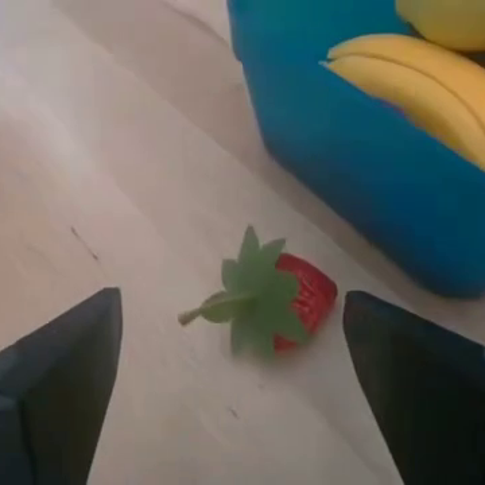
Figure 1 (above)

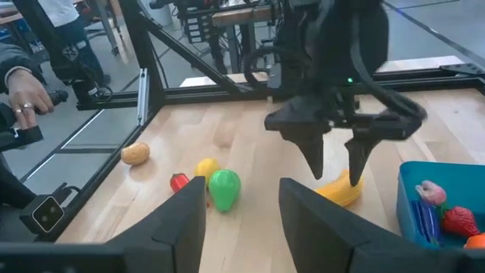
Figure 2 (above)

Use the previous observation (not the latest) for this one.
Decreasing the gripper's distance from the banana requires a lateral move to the right.
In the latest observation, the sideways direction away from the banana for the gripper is left.
